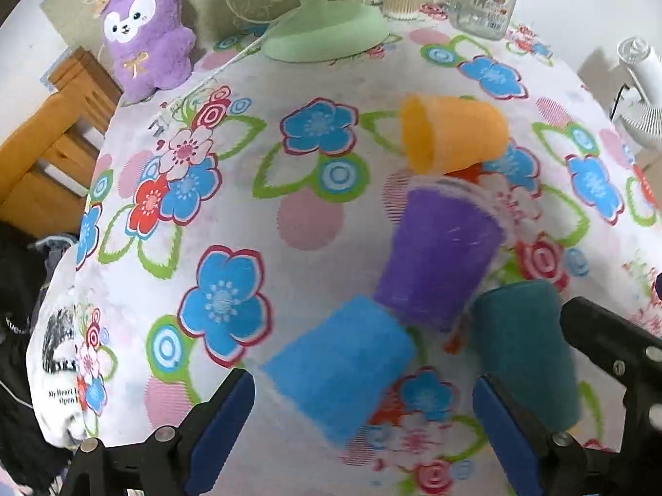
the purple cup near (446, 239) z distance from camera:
15.7 cm.
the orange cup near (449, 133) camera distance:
17.3 cm.
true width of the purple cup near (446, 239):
5.9 cm.
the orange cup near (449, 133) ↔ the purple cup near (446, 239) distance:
7.9 cm.
